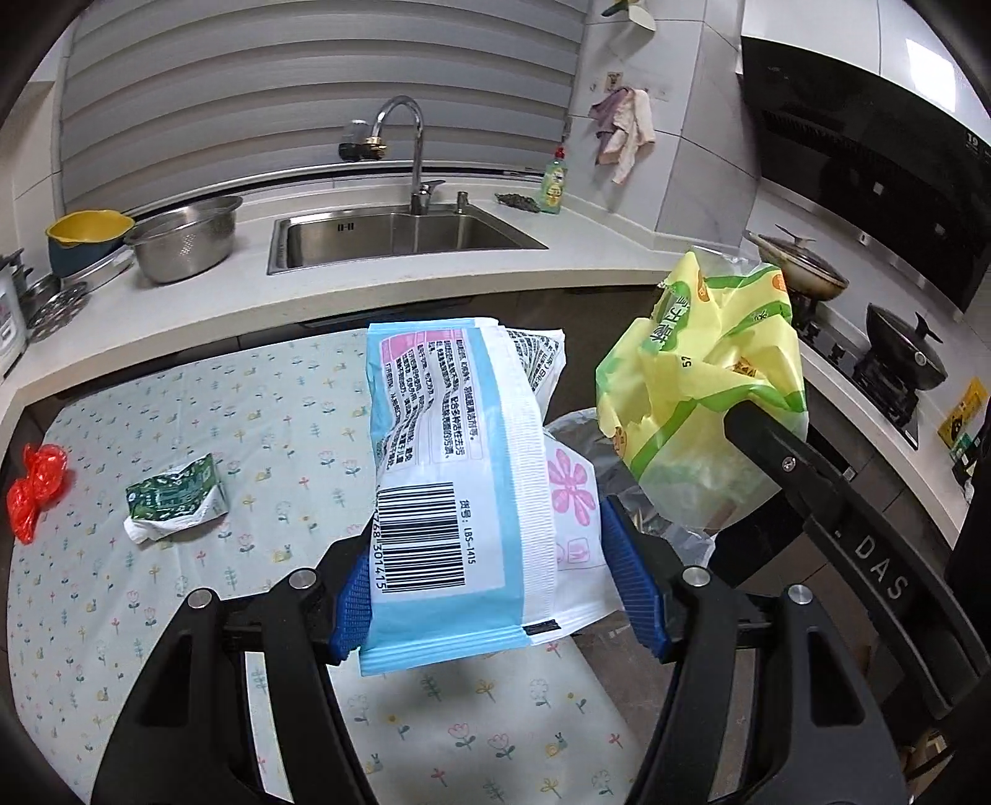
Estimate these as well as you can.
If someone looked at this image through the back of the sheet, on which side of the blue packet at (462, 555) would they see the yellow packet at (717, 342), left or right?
Left
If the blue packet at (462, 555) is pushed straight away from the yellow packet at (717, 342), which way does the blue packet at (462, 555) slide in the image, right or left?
Left
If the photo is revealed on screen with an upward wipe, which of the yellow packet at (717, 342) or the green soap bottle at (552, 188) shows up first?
The yellow packet
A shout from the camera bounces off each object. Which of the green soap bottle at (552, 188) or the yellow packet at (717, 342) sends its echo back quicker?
The yellow packet
